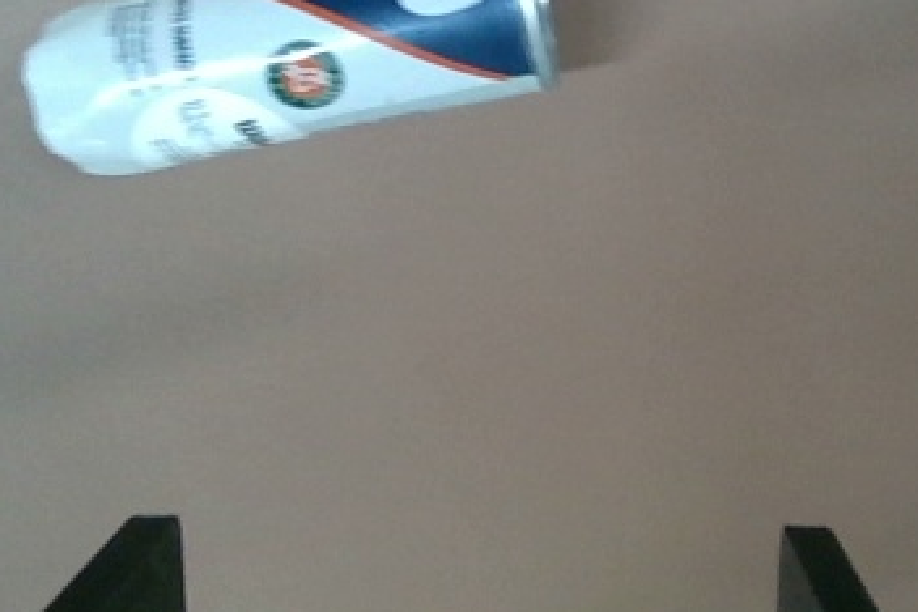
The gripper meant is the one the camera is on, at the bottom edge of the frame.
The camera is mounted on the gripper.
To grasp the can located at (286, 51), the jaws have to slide left.
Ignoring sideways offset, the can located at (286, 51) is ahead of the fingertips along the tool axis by 24 cm.
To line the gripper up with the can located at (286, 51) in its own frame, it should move 9 cm to the left and 10 cm up.
